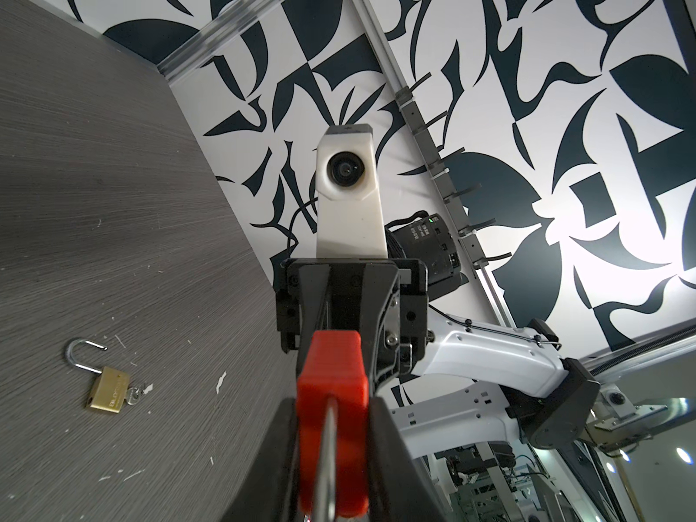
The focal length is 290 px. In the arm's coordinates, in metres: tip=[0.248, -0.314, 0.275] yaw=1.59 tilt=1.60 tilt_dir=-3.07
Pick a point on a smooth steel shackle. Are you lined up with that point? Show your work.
Smooth steel shackle: pixel (327, 452)
Where the gripper would land if lowered vertically: below the image
Gap right in the image ~ -0.012 m
Gap up in the image ~ -0.020 m (measured parallel to the ground, though from here the point appears above the landing spot)
Image right, in the arm's axes = (cos(yaw), sin(yaw)) = (cos(1.59), sin(1.59)) = (-0.019, 1.000)
Image up, in the arm's axes = (-sin(yaw), cos(yaw)) = (-1.000, -0.019)
Move = gap right * image right + gap up * image up = -0.012 * (-0.019, 1.000) + (-0.020) * (-1.000, -0.019) = (0.020, -0.012) m
Target = tip + move = (0.248, -0.314) + (0.020, -0.012) = (0.268, -0.326) m
Distance to move = sqrt(0.020**2 + (-0.012)**2) = 0.023 m
Lined up (within 0.02 m)? 0.023 >= 0.02, so no
